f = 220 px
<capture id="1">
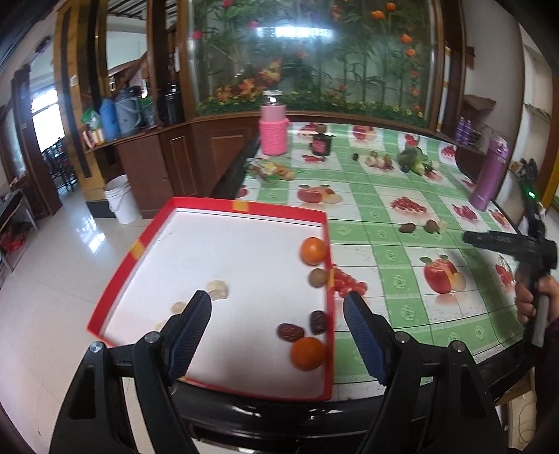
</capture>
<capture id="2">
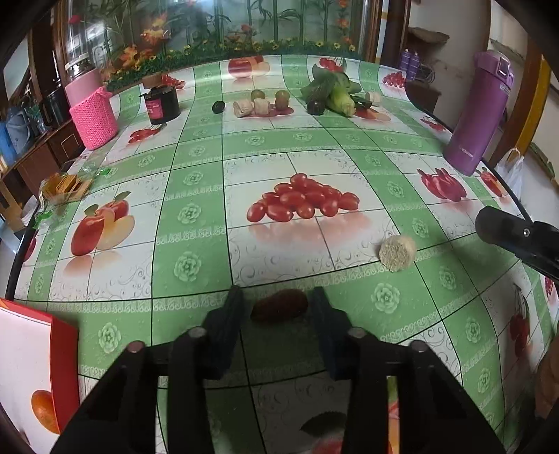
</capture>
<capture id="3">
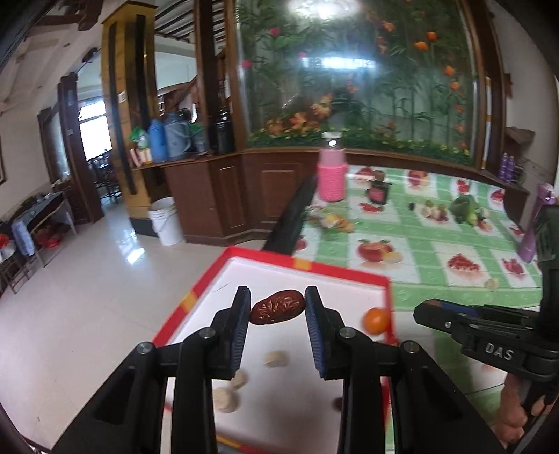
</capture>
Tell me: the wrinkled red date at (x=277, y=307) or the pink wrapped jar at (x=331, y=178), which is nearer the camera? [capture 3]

the wrinkled red date

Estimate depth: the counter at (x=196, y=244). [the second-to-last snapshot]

approx. 14.7 cm

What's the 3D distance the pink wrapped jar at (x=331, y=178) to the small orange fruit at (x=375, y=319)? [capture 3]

approx. 39.6 cm

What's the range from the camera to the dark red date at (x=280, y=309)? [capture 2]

approx. 11.1 cm

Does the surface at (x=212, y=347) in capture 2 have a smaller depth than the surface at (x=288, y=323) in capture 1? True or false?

true

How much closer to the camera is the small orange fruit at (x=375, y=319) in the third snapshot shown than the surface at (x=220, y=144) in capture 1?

113.3 cm

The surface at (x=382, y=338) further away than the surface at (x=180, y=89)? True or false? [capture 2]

false

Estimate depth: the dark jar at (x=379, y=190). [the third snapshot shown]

approx. 52.5 cm

